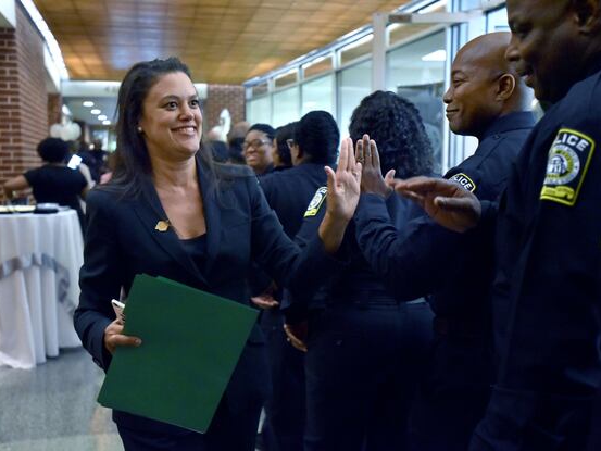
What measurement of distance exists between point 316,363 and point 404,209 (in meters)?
0.61

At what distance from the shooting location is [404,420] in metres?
2.27

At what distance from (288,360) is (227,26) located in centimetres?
792

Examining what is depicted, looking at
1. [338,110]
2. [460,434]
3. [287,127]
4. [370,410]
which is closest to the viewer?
[460,434]

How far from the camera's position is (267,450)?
3173 mm

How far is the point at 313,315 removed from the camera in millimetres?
2265

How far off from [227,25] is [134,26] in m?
1.52

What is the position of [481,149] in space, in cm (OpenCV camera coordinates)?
(46, -19, 163)

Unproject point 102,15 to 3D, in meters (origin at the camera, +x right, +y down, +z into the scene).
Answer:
(-2.87, -3.04, 9.26)

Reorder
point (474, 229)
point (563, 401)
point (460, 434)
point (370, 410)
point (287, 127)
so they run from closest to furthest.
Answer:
point (563, 401) → point (474, 229) → point (460, 434) → point (370, 410) → point (287, 127)

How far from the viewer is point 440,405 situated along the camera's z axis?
1717 mm

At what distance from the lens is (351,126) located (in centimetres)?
228

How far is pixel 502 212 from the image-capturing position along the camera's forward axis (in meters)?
1.11

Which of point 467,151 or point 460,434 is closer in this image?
point 460,434

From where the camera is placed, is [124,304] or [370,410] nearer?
[124,304]

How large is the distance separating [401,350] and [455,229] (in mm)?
847

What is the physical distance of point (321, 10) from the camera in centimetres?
866

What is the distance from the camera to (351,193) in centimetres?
179

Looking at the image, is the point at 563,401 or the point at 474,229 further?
the point at 474,229

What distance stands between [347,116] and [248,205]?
9099 mm

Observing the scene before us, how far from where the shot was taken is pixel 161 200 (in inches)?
70.1

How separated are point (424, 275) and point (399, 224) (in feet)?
1.82

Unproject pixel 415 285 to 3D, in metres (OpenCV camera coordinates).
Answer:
(0.29, 0.15, 1.59)
